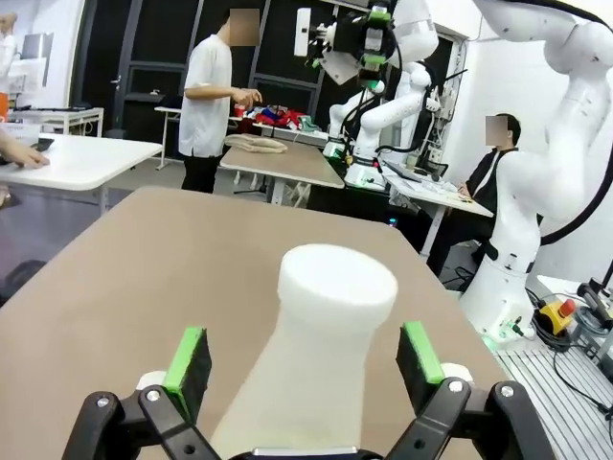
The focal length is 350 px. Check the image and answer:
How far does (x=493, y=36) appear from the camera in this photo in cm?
323.4

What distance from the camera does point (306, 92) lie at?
166.09 inches

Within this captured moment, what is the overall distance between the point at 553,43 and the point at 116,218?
3.043 ft

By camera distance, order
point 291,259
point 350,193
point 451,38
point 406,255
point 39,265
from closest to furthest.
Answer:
point 291,259
point 406,255
point 39,265
point 350,193
point 451,38

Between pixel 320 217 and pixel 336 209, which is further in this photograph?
pixel 336 209

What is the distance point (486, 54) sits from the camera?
11.207ft

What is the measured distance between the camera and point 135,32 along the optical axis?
3893 mm

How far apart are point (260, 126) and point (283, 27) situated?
1441 millimetres

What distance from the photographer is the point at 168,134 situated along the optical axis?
13.929 feet

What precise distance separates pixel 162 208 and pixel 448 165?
163.47 inches

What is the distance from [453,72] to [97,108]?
14.980ft

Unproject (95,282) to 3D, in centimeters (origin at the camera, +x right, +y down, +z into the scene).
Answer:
(-25.4, 5.6, 36.4)

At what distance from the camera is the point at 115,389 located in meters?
0.238

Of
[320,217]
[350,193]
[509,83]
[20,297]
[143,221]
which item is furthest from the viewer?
[509,83]

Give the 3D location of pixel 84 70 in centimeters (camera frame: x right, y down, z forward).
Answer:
(-334.1, -250.7, 407.9)

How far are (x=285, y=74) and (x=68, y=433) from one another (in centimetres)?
444.4

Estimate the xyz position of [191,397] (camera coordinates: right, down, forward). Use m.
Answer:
(-0.040, 0.056, 0.107)

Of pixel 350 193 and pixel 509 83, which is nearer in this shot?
pixel 350 193

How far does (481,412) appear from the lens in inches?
3.45

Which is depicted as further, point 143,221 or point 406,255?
point 406,255

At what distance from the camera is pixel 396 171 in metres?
2.163

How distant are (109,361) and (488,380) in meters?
0.400

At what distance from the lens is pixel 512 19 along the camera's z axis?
1.555 ft
